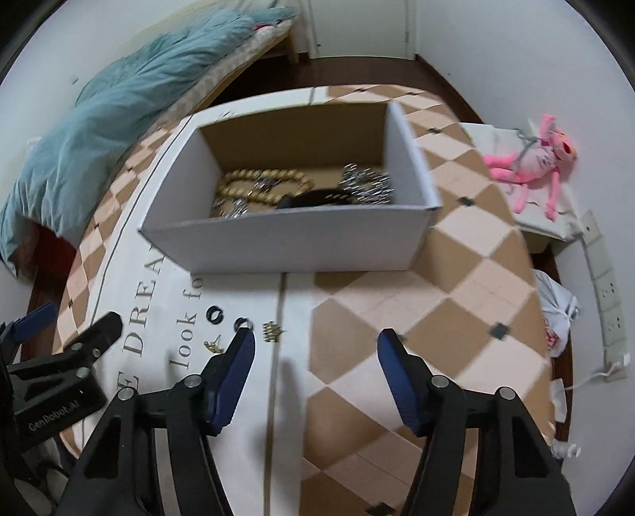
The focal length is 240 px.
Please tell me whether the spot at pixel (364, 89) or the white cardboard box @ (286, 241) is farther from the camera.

spot at pixel (364, 89)

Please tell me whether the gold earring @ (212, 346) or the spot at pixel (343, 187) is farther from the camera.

spot at pixel (343, 187)

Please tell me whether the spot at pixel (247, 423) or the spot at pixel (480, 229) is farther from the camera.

spot at pixel (480, 229)

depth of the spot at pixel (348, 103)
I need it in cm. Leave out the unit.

16.3

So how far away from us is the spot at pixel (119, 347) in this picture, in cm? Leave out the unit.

16.8

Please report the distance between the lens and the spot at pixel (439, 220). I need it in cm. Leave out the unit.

18.4

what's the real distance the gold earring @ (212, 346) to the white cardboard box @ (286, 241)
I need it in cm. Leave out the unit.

9.4

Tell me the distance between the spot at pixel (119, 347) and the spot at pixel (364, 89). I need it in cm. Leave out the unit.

46.9

